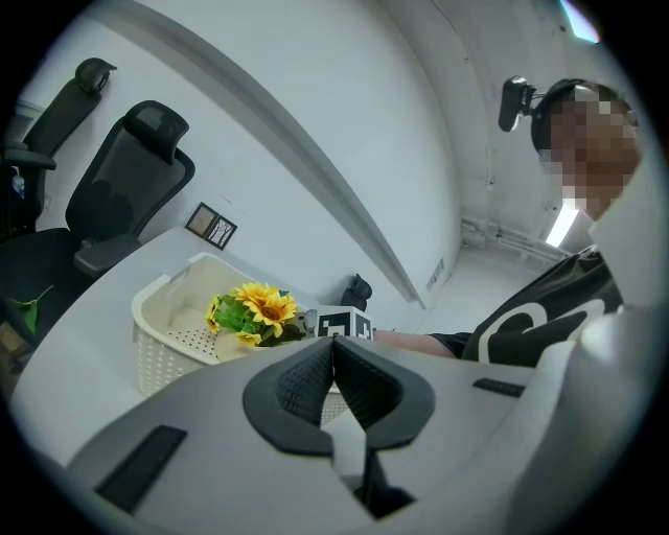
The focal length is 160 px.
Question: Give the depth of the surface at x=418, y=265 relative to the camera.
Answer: 64.7 inches

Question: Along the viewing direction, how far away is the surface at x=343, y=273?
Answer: 48.7 inches

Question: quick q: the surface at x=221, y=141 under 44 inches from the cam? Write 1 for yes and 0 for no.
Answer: 1

